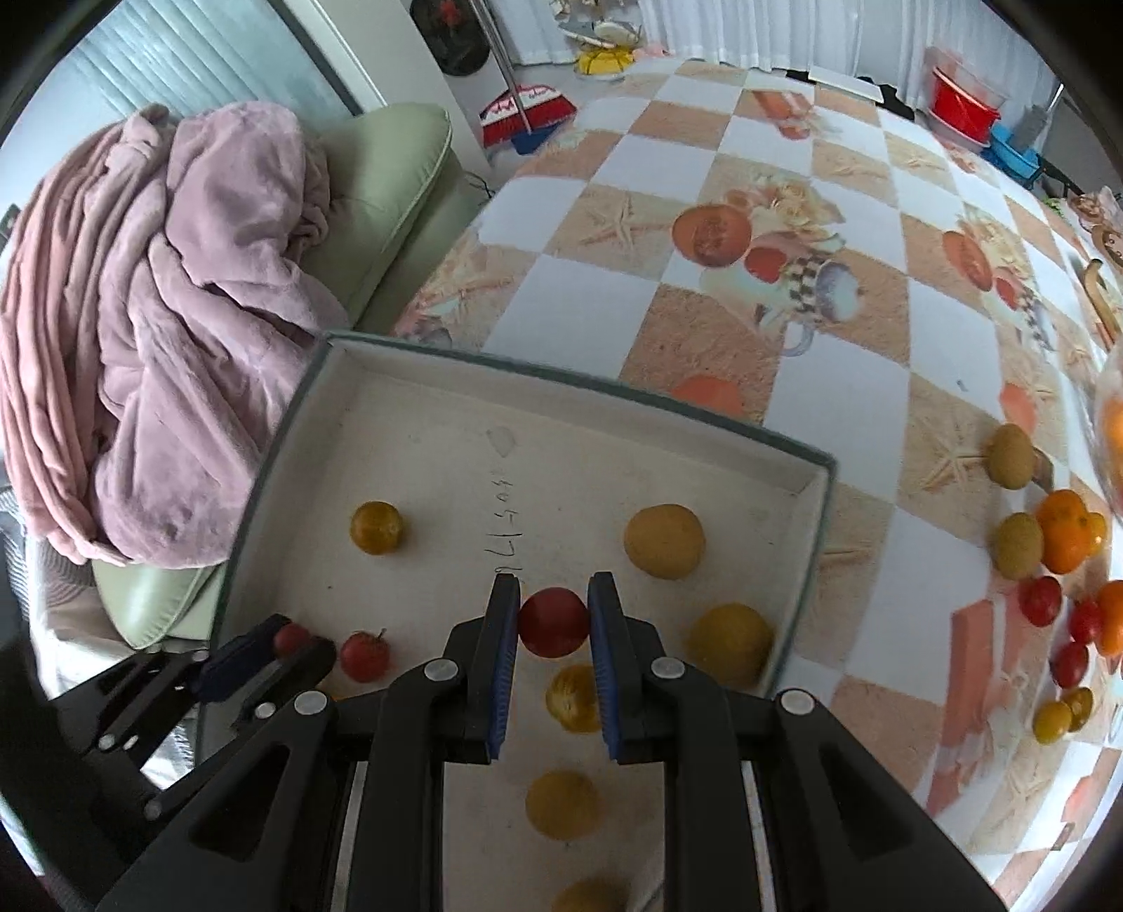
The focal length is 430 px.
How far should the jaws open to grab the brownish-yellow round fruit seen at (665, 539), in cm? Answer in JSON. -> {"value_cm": 2.5}
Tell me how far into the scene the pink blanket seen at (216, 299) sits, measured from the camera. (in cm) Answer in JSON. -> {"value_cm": 30.3}
